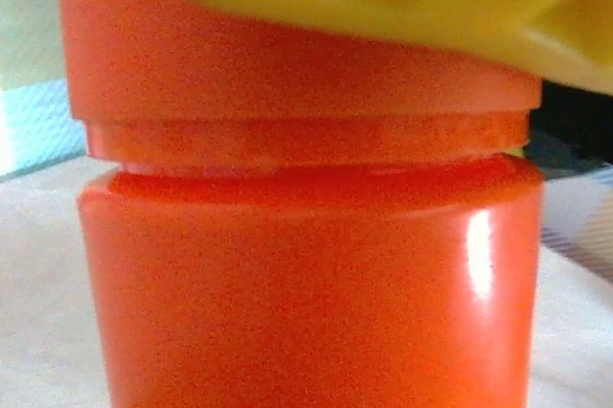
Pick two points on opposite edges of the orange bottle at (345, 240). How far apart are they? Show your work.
Physical span ≈ 5.0 cm
Edge pixels: (86, 240), (538, 240)
Apparent span = 538 - 86 = 452 px
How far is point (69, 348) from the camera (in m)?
0.349
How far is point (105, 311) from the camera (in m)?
0.056
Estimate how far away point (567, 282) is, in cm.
56.9
